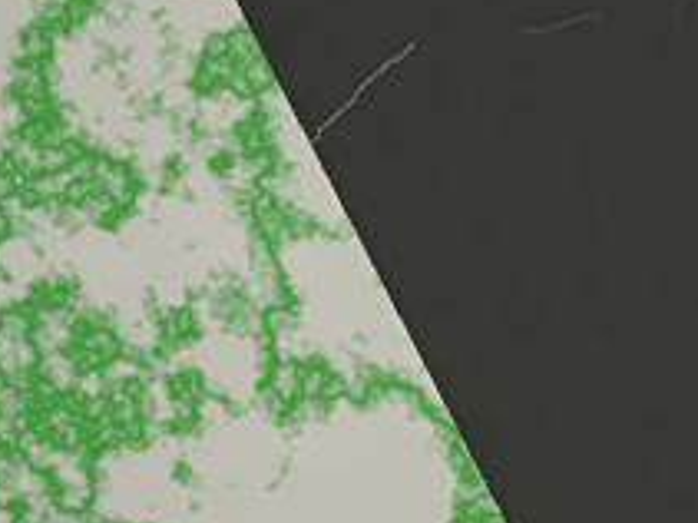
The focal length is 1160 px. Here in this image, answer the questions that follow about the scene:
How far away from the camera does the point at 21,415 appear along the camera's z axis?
0.20 meters

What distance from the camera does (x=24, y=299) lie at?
197 mm

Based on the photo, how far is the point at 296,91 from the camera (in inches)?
7.64

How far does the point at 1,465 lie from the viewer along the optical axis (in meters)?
0.20

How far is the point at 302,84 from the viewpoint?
19.4 cm

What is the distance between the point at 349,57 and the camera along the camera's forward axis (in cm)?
19.3
